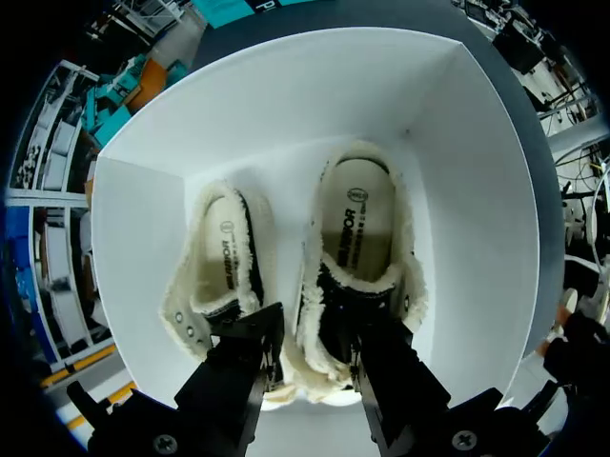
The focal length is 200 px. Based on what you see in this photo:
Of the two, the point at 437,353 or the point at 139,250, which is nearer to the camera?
the point at 139,250

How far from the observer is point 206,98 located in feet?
0.327

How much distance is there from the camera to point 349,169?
166 millimetres

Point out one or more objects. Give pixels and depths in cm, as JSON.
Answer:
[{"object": "shoe", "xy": [357, 228], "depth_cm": 17.3}]

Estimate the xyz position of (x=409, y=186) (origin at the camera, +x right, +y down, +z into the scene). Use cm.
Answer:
(10.3, -5.0, 18.9)

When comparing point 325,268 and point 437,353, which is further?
point 437,353

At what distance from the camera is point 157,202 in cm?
17.7

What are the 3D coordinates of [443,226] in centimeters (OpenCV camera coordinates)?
(12.6, -0.8, 16.2)

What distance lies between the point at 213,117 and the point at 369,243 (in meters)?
0.168

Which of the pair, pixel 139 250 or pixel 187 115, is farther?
pixel 139 250

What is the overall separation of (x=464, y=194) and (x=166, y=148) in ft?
0.852

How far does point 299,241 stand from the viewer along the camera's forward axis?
206mm

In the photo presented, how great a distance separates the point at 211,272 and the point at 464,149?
0.826 ft

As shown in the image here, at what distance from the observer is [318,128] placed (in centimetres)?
17.8

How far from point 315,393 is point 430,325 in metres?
0.151

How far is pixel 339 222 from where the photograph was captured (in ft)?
0.574

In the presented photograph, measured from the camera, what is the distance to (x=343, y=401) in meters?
0.152

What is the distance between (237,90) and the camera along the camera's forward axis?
4.03 inches
